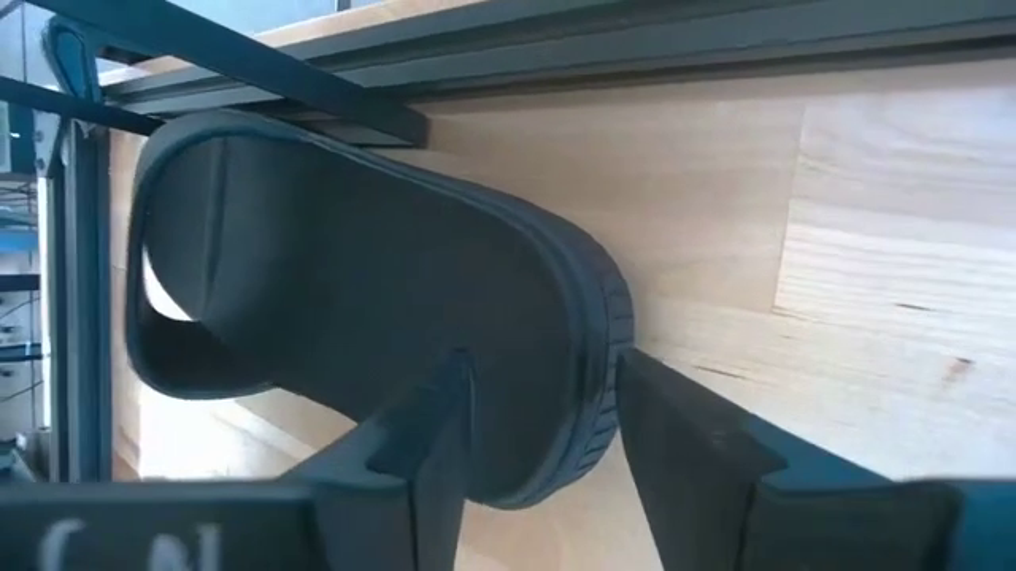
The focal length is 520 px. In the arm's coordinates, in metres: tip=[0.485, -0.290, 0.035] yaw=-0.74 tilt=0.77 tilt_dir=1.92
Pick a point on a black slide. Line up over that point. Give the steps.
Black slide: at (367, 340)
Where the gripper would land: (575, 366)
Error right in the picture ≈ -0.077 m
Error up in the picture ≈ -0.001 m
Picture right, in the arm's axes = (cos(yaw), sin(yaw)) = (cos(-0.74), sin(-0.74)) = (0.738, -0.674)
Picture up, in the arm's axes = (-sin(yaw), cos(yaw)) = (0.674, 0.738)
Move = error right × picture right + error up × picture up = -0.077 × (0.738, -0.674) + (-0.001) × (0.674, 0.738) = (-0.058, 0.051) m
Target = tip + move = (0.485, -0.290) + (-0.058, 0.051) = (0.427, -0.239) m
Length of the move = √((-0.058)² + 0.051²) = 0.077 m
Lined up before the move (within 0.02 m)? 0.077 ≥ 0.02, so no
